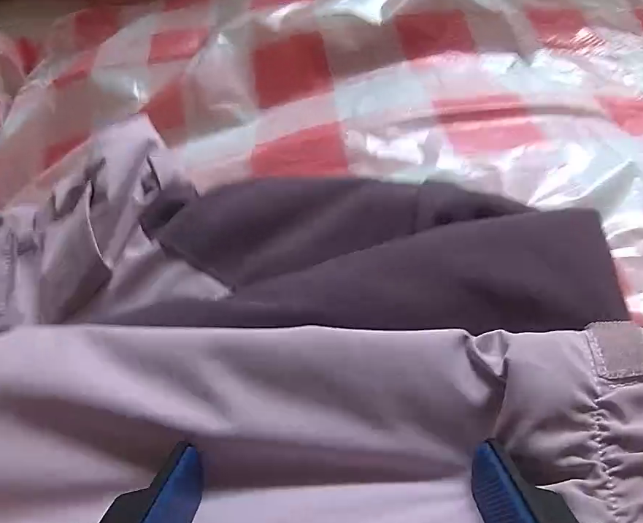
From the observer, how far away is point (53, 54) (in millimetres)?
403

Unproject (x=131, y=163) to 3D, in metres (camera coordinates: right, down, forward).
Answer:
(-0.092, -0.050, 0.205)

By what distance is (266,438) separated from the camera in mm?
104

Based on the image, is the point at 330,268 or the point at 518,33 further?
the point at 518,33

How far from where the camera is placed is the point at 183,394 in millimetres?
112

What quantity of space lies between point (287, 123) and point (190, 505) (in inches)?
9.06

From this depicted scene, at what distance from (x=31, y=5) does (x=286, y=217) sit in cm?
60.8

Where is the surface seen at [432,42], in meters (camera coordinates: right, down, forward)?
(0.078, -0.162, 0.295)

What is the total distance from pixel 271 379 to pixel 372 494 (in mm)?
39

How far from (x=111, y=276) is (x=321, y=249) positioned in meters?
0.092

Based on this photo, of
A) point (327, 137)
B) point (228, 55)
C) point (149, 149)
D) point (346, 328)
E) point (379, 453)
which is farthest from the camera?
point (228, 55)

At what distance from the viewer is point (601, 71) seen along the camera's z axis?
245 millimetres

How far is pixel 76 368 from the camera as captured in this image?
113 millimetres

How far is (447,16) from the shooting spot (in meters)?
0.299

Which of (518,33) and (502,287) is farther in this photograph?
(518,33)

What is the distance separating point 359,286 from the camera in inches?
5.22

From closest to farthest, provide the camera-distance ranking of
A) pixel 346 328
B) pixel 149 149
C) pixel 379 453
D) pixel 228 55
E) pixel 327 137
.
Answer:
pixel 379 453 < pixel 346 328 < pixel 149 149 < pixel 327 137 < pixel 228 55

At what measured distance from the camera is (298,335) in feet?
0.379

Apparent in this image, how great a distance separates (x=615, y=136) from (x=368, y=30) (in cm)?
18.9

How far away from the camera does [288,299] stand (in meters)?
0.136

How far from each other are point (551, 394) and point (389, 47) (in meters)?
0.276

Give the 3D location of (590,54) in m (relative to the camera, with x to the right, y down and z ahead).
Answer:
(0.188, -0.157, 0.259)
